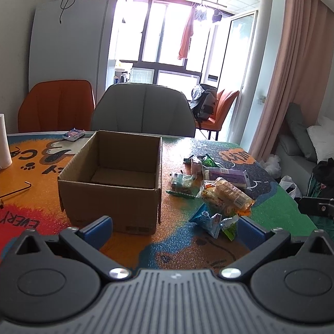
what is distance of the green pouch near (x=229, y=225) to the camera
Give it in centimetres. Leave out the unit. 33.2
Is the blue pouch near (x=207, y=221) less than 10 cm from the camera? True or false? False.
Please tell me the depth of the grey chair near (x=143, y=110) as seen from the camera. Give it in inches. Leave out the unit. 34.6
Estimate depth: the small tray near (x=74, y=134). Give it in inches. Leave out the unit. 23.4
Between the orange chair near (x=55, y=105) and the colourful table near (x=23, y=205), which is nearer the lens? colourful table
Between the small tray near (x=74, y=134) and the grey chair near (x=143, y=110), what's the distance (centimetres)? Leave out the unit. 38.3
